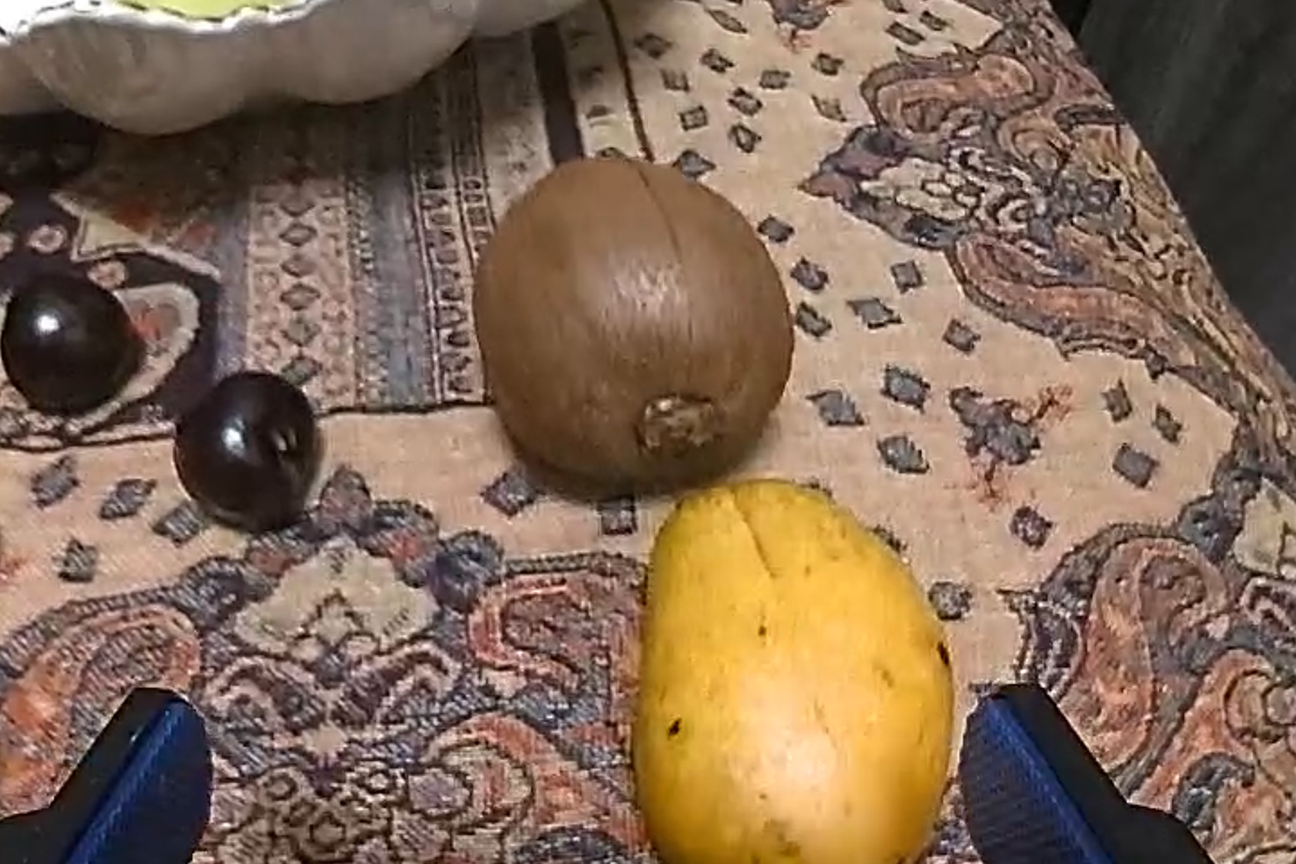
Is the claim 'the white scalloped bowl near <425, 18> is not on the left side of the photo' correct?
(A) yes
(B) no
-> (B)
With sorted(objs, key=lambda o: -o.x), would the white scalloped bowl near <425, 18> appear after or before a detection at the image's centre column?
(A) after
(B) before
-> (A)
